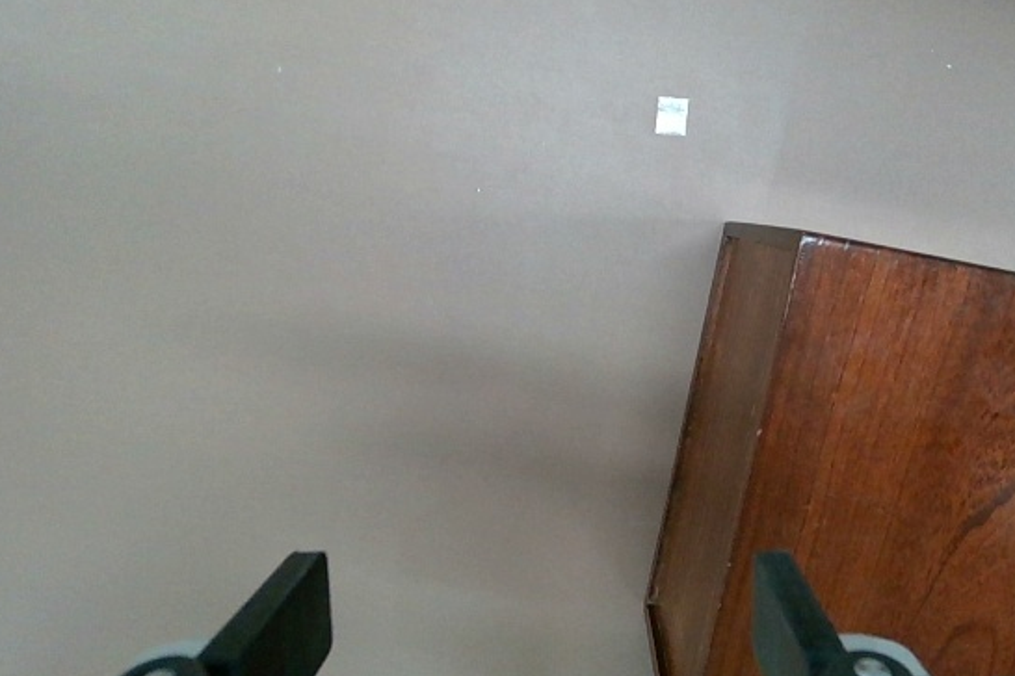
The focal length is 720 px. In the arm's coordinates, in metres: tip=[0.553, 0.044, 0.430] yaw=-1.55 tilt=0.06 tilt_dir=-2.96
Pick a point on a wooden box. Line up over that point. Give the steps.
Wooden box: at (943, 429)
Where the gripper would land: (570, 295)
Error right in the picture ≈ 0.209 m
Error up in the picture ≈ -0.050 m
Picture right, in the arm's axes = (cos(yaw), sin(yaw)) = (cos(-1.55), sin(-1.55)) = (0.021, -1.000)
Picture up, in the arm's axes = (-sin(yaw), cos(yaw)) = (1.000, 0.021)
Move = error right × picture right + error up × picture up = 0.209 × (0.021, -1.000) + (-0.050) × (1.000, 0.021) = (-0.046, -0.210) m
Goal = tip + move = (0.553, 0.044) + (-0.046, -0.210) = (0.507, -0.166) m
Length of the move = √((-0.046)² + (-0.210)²) = 0.215 m
Lined up already (within 0.02 m)? 0.215 ≥ 0.02, so no
